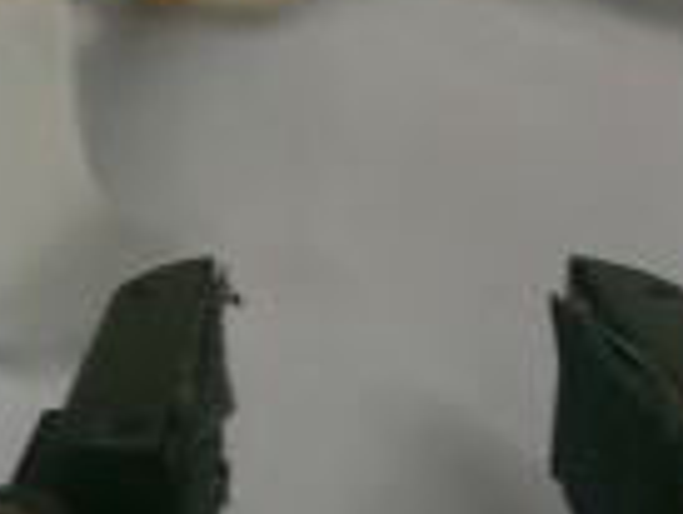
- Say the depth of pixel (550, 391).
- 5.3 in
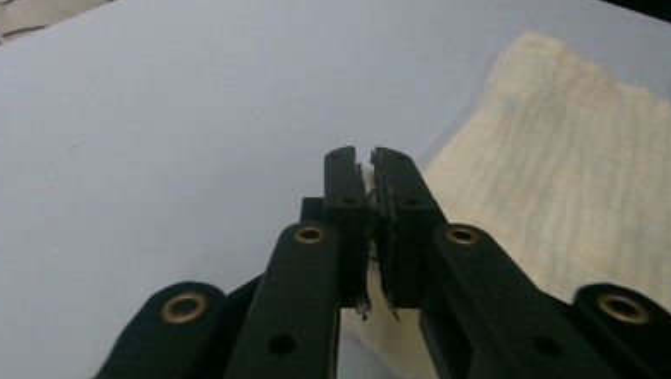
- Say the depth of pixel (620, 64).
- 9.9 in
